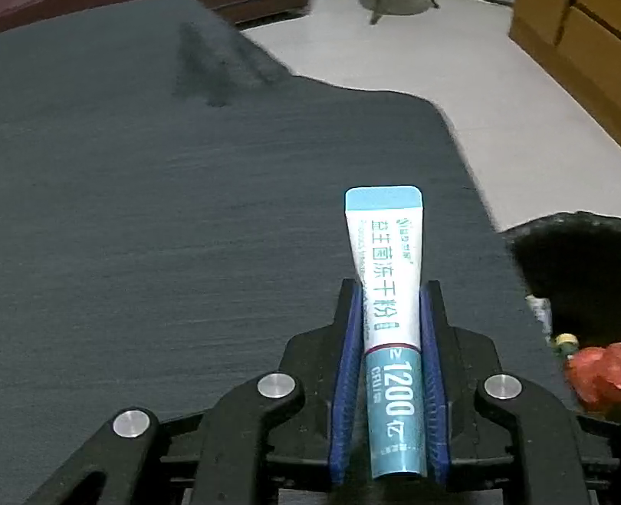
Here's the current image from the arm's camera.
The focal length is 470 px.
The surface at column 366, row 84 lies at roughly one hundred thirty-five centimetres from the camera.
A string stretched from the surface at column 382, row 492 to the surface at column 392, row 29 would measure one hundred seventy-two centimetres.
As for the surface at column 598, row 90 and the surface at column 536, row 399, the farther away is the surface at column 598, row 90.
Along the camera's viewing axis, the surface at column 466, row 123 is one hundred twenty-two centimetres out.
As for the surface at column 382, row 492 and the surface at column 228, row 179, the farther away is the surface at column 228, row 179.
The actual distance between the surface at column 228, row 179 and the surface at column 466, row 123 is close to one hundred fourteen centimetres.
